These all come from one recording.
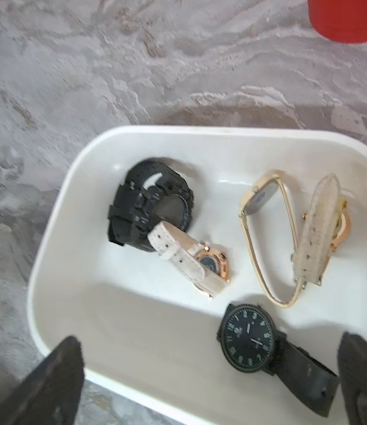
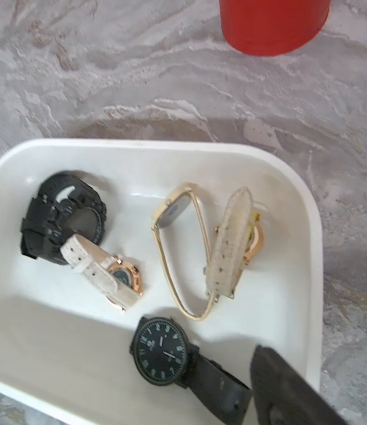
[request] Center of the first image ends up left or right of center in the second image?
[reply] left
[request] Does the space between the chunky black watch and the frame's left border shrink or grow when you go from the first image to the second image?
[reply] shrink
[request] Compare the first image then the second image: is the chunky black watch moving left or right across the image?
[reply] left
